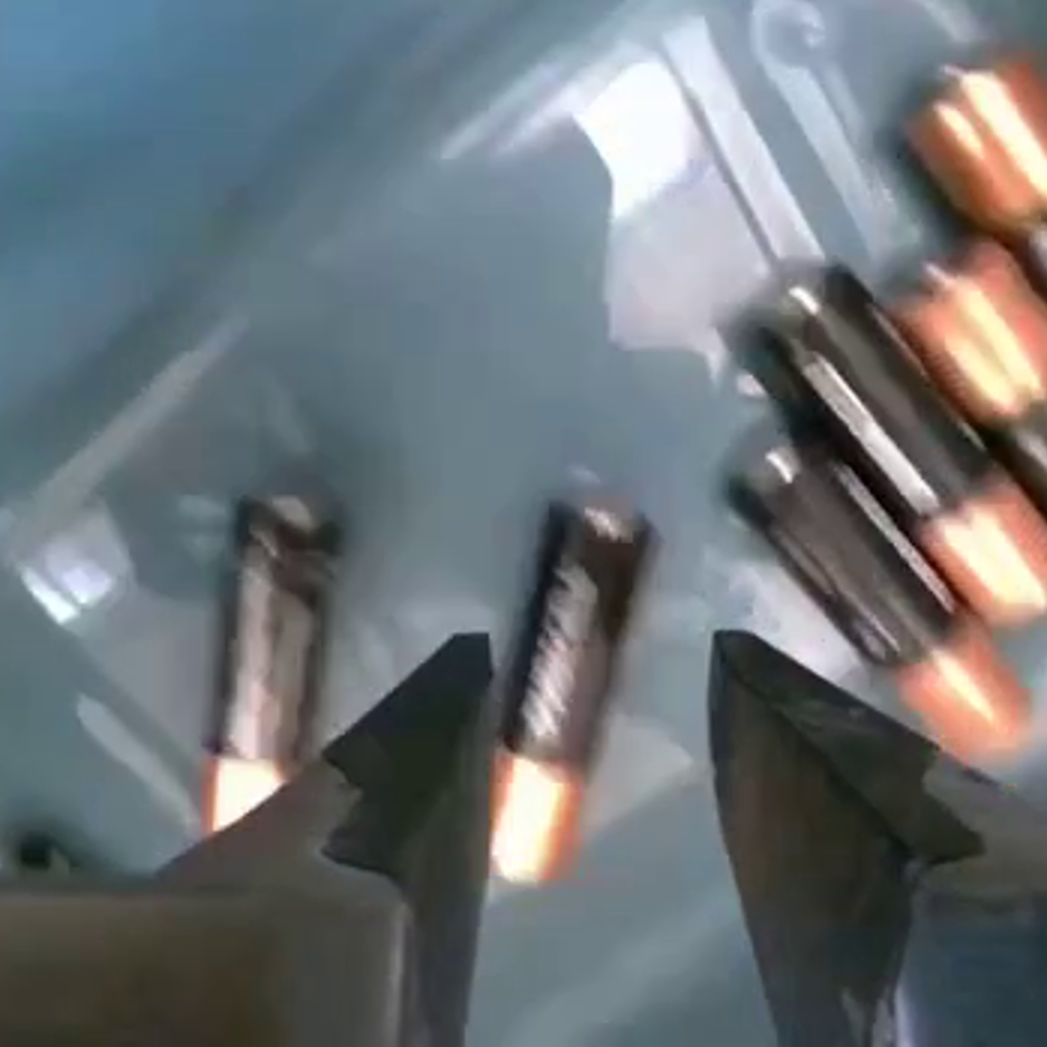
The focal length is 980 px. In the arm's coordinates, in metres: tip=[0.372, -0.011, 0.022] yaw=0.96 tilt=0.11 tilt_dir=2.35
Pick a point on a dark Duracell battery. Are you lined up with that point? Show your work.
Dark Duracell battery: at (598, 538)
Spot straight below the gripper: (588, 656)
Offset right in the picture ≈ 0.001 m
Offset up in the picture ≈ 0.014 m
Picture right, in the arm's axes = (cos(yaw), sin(yaw)) = (cos(0.96), sin(0.96)) = (0.574, 0.819)
Picture up, in the arm's axes = (-sin(yaw), cos(yaw)) = (-0.819, 0.574)
Move = offset right × picture right + offset up × picture up = 0.001 × (0.574, 0.819) + 0.014 × (-0.819, 0.574) = (-0.011, 0.009) m
Goal = tip + move = (0.372, -0.011) + (-0.011, 0.009) = (0.361, -0.002) m
Distance to move = √((-0.011)² + 0.009²) = 0.014 m
Lined up (within 0.02 m)? 0.014 < 0.02, so yes
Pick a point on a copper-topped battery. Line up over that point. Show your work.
Copper-topped battery: at (979, 325)
Spot straight below the gripper: (588, 656)
Offset right in the picture ≈ 0.041 m
Offset up in the picture ≈ 0.039 m
Picture right, in the arm's axes = (cos(yaw), sin(yaw)) = (cos(0.96), sin(0.96)) = (0.574, 0.819)
Picture up, in the arm's axes = (-sin(yaw), cos(yaw)) = (-0.819, 0.574)
Move = offset right × picture right + offset up × picture up = 0.041 × (0.574, 0.819) + 0.039 × (-0.819, 0.574) = (-0.008, 0.056) m
Goal = tip + move = (0.372, -0.011) + (-0.008, 0.056) = (0.364, 0.045) m
Distance to move = √((-0.008)² + 0.056²) = 0.057 m
Lined up to begin with (within 0.02 m)? 0.057 ≥ 0.02, so no
